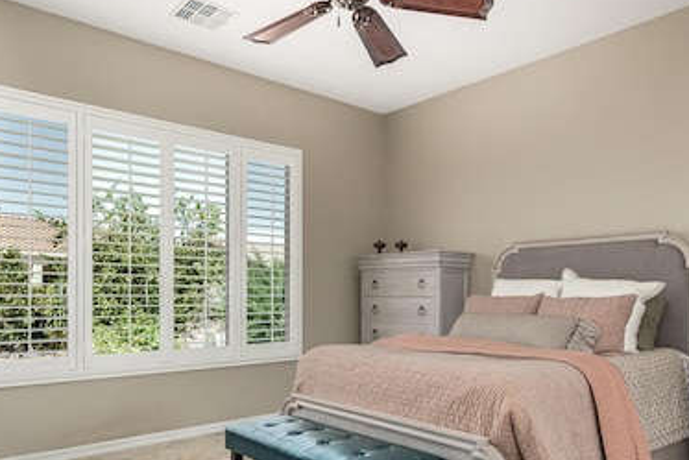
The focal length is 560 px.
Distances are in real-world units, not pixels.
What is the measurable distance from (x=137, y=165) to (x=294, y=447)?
2656 mm

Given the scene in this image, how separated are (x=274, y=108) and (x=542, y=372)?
3.49 meters

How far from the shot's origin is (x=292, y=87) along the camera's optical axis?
5.17 m

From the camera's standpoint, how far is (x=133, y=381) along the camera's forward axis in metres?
4.04

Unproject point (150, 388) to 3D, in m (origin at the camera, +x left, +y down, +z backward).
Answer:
(1.42, 1.18, -4.12)

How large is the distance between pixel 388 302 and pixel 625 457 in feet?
9.23

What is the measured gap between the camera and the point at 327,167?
5340 mm

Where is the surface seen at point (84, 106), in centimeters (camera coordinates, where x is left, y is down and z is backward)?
(175, -81, -403)

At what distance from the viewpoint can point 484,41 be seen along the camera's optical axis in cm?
420

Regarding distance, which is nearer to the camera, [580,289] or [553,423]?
[553,423]

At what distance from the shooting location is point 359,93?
5290mm

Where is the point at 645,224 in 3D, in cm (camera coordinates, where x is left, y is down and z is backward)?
(-206, -3, -378)

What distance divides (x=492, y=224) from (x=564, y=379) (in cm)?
255

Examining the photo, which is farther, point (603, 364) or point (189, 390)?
point (189, 390)

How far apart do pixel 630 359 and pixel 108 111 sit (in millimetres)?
3713

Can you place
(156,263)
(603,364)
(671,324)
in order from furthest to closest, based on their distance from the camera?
1. (156,263)
2. (671,324)
3. (603,364)

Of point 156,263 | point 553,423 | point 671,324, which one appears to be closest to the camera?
point 553,423

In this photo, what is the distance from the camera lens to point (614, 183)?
3979 millimetres

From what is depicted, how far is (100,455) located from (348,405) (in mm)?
2066

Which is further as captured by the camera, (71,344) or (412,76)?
(412,76)

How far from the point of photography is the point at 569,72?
14.1ft

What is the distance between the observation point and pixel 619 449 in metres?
2.35

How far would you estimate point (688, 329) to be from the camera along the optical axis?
340 centimetres
